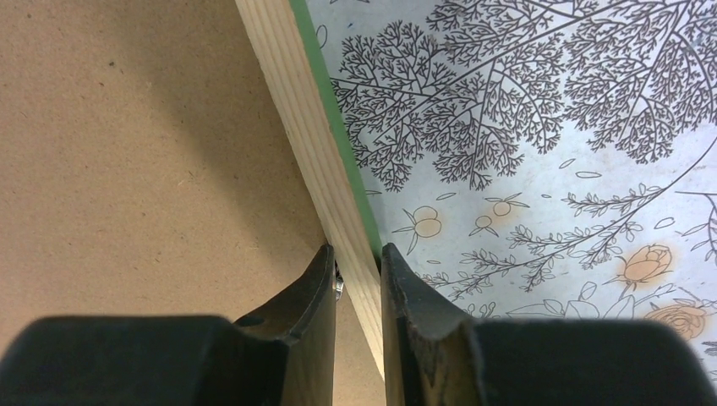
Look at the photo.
What depth does the camera see point column 457, row 112 at, in centimeters? Use a full sentence.
Answer:
The camera sees point column 457, row 112 at a depth of 13.0 centimeters.
How much is the distance from point column 474, row 35 to point column 406, row 301, in centimeters? Use a full sentence.
Answer:
The estimated distance from point column 406, row 301 to point column 474, row 35 is 8.9 centimeters.
In three-dimensional space, how far apart are point column 400, row 129 and point column 457, row 112, in centimeters? Use a full sentence.
Answer:
Going straight from point column 400, row 129 to point column 457, row 112 covers 2.1 centimeters.
How far does point column 400, row 129 lie from the point of view of this shot, in centimeters? Use a full sentence.
Answer:
Point column 400, row 129 sits 13.5 centimeters from the camera.
Who's farther from the camera here, point column 342, row 365 or point column 524, row 30? Use a full sentence.
Answer:
Seen from the camera, of point column 342, row 365 and point column 524, row 30 the further one is point column 342, row 365.
